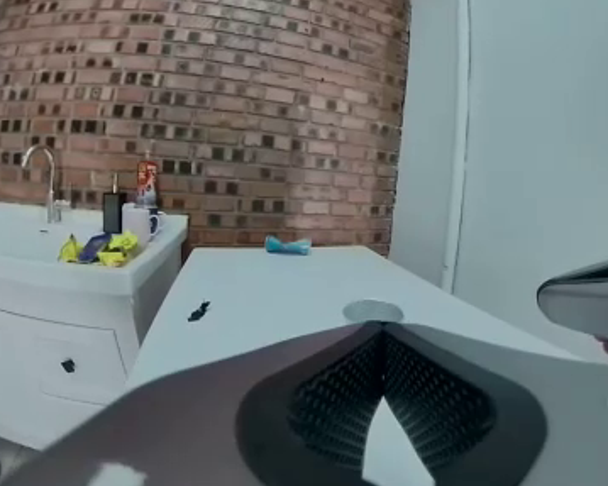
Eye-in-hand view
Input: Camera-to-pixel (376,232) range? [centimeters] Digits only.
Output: 110.6
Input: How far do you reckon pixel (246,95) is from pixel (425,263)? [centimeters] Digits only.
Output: 91.5
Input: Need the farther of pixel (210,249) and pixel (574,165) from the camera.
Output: pixel (210,249)
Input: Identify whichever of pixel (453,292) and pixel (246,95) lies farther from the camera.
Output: pixel (246,95)
